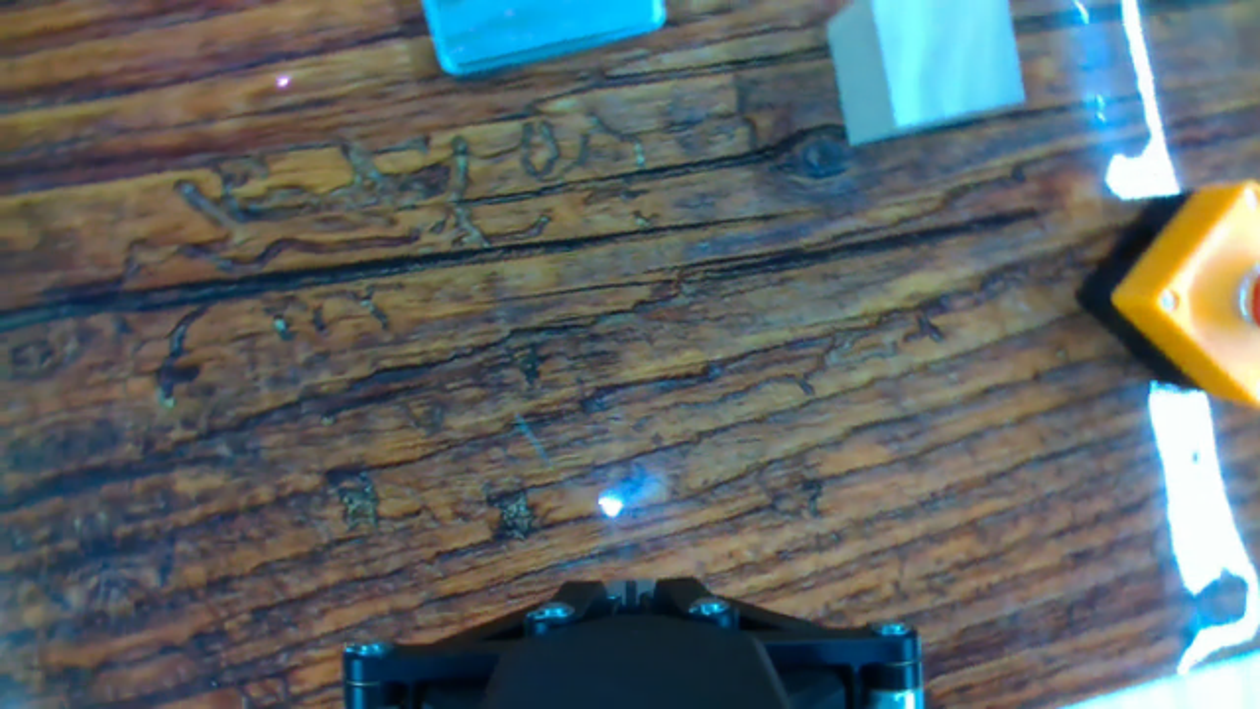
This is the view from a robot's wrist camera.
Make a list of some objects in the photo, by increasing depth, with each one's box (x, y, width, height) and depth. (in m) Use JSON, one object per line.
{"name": "white block", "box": [827, 0, 199, 144], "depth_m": 0.380}
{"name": "yellow emergency stop button", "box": [1112, 181, 148, 227], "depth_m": 0.403}

